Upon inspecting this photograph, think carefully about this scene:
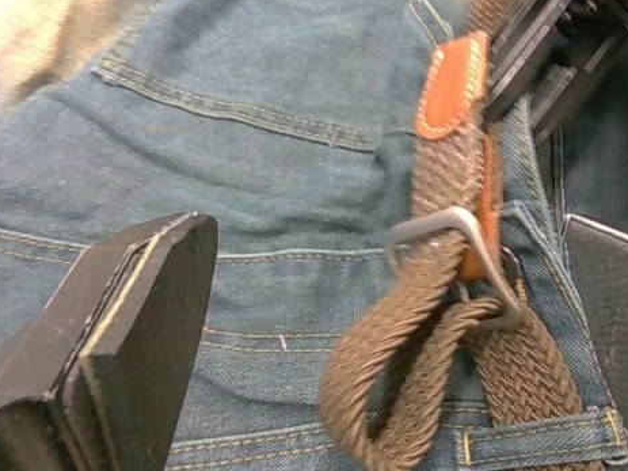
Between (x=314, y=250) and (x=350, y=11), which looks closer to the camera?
(x=314, y=250)

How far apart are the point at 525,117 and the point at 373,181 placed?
0.073 meters

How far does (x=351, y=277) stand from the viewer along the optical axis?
215mm

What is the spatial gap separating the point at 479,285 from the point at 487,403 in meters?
0.042

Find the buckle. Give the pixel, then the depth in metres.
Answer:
(450, 246), 0.174 metres

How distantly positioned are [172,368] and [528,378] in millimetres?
136

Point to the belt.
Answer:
[450, 331]

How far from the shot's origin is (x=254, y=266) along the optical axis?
0.222 meters

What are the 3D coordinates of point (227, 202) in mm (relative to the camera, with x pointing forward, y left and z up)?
(239, 38, 14)

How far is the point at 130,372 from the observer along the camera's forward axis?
6.6cm

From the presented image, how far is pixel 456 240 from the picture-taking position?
17.4 centimetres

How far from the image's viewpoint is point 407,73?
26.0 centimetres

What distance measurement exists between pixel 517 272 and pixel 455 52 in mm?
95

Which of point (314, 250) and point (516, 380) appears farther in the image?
point (314, 250)

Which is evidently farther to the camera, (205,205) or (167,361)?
(205,205)

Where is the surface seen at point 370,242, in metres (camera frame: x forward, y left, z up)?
(0.224, -0.024, -0.003)

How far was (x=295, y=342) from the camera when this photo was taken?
0.205 meters

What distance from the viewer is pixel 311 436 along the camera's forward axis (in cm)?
19.3

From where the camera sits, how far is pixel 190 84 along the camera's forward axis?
272mm
